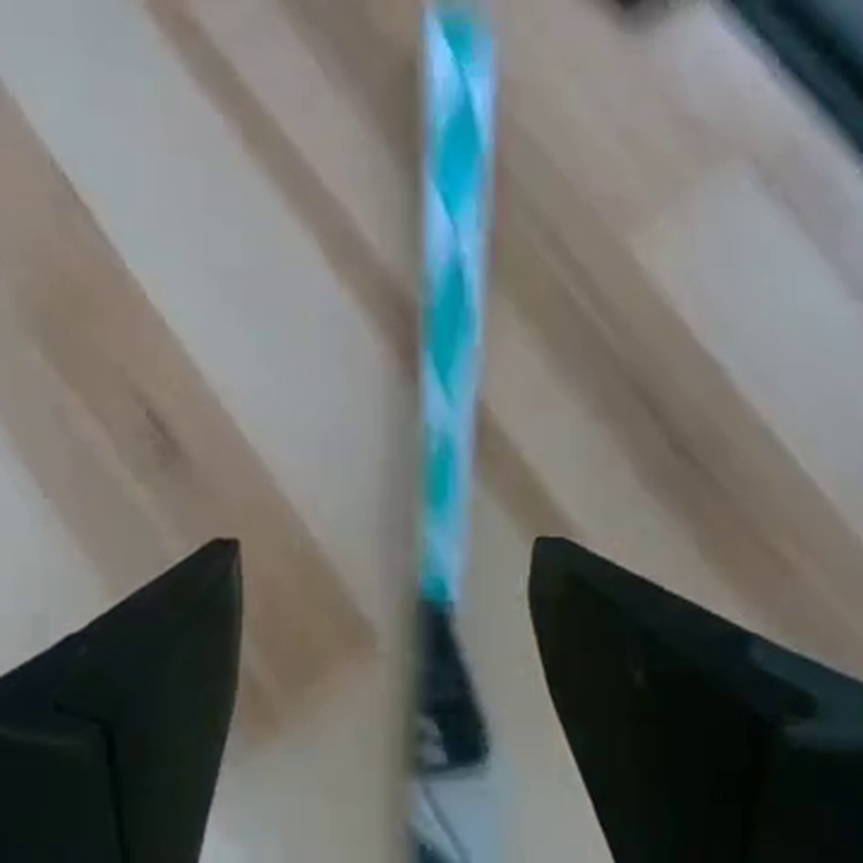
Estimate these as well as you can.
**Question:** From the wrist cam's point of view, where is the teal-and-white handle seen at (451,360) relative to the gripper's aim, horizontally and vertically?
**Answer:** right by 1.5 centimetres / up by 1.8 centimetres

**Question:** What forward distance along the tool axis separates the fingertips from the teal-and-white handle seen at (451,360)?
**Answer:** 5.2 centimetres

